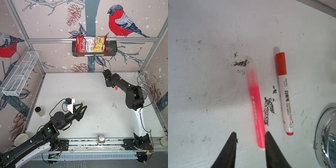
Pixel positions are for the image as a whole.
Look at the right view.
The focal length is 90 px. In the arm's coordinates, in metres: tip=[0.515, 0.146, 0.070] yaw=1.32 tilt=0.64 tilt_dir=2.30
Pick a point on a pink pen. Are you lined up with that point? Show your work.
Pink pen: pixel (255, 104)
Going straight down, the gripper lands at: (235, 118)
Gap right in the picture: about 0.031 m
Gap up in the picture: about 0.019 m
Picture right, in the arm's axes = (cos(yaw), sin(yaw)) = (cos(1.32), sin(1.32)) = (0.248, 0.969)
Picture up, in the arm's axes = (-sin(yaw), cos(yaw)) = (-0.969, 0.248)
Move = gap right * picture right + gap up * picture up = 0.031 * (0.248, 0.969) + 0.019 * (-0.969, 0.248) = (-0.011, 0.035) m
Target = tip + move = (0.515, 0.146) + (-0.011, 0.035) = (0.504, 0.181) m
Length of the move = sqrt((-0.011)^2 + 0.035^2) = 0.037 m
Lined up (within 0.02 m)? 0.037 >= 0.02, so no
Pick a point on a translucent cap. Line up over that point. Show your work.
Translucent cap: pixel (251, 68)
Going straight down, the gripper lands at: (235, 118)
Gap right in the picture: about 0.027 m
Gap up in the picture: about 0.076 m
Picture right, in the arm's axes = (cos(yaw), sin(yaw)) = (cos(1.32), sin(1.32)) = (0.248, 0.969)
Picture up, in the arm's axes = (-sin(yaw), cos(yaw)) = (-0.969, 0.248)
Move = gap right * picture right + gap up * picture up = 0.027 * (0.248, 0.969) + 0.076 * (-0.969, 0.248) = (-0.067, 0.045) m
Target = tip + move = (0.515, 0.146) + (-0.067, 0.045) = (0.448, 0.191) m
Length of the move = sqrt((-0.067)^2 + 0.045^2) = 0.081 m
Lined up before moving (within 0.02 m)? 0.081 >= 0.02, so no
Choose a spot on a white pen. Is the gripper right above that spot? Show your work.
White pen: pixel (286, 94)
Going straight down, the gripper lands at: (235, 118)
Gap right in the picture: about 0.092 m
Gap up in the picture: about 0.033 m
Picture right, in the arm's axes = (cos(yaw), sin(yaw)) = (cos(1.32), sin(1.32)) = (0.248, 0.969)
Picture up, in the arm's axes = (-sin(yaw), cos(yaw)) = (-0.969, 0.248)
Move = gap right * picture right + gap up * picture up = 0.092 * (0.248, 0.969) + 0.033 * (-0.969, 0.248) = (-0.009, 0.097) m
Target = tip + move = (0.515, 0.146) + (-0.009, 0.097) = (0.506, 0.243) m
Length of the move = sqrt((-0.009)^2 + 0.097^2) = 0.097 m
Lined up (within 0.02 m)? 0.097 >= 0.02, so no
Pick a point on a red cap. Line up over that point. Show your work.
Red cap: pixel (281, 64)
Going straight down, the gripper lands at: (235, 118)
Gap right in the picture: about 0.080 m
Gap up in the picture: about 0.086 m
Picture right, in the arm's axes = (cos(yaw), sin(yaw)) = (cos(1.32), sin(1.32)) = (0.248, 0.969)
Picture up, in the arm's axes = (-sin(yaw), cos(yaw)) = (-0.969, 0.248)
Move = gap right * picture right + gap up * picture up = 0.080 * (0.248, 0.969) + 0.086 * (-0.969, 0.248) = (-0.063, 0.099) m
Target = tip + move = (0.515, 0.146) + (-0.063, 0.099) = (0.452, 0.245) m
Length of the move = sqrt((-0.063)^2 + 0.099^2) = 0.117 m
Lined up before moving (within 0.02 m)? 0.117 >= 0.02, so no
